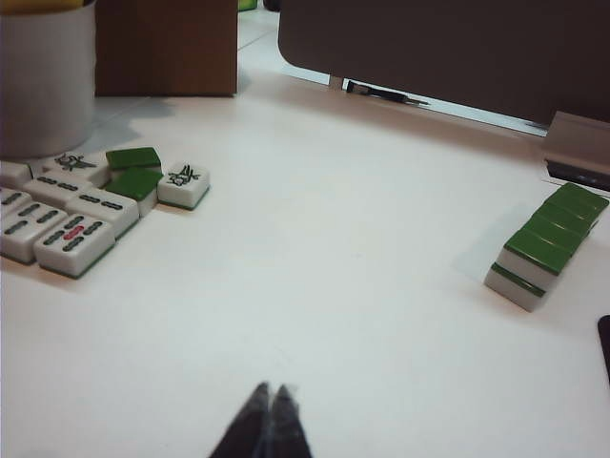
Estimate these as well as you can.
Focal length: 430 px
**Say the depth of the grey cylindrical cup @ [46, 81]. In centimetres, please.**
37.9 cm.

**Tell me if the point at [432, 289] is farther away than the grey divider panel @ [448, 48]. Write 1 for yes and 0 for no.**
0

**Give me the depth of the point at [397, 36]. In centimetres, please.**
62.2 cm.

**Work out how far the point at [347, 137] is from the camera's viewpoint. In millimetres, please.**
561 mm.

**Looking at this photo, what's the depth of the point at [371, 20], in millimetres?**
619 mm.

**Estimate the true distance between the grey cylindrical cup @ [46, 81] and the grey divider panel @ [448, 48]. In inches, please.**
19.6 in.

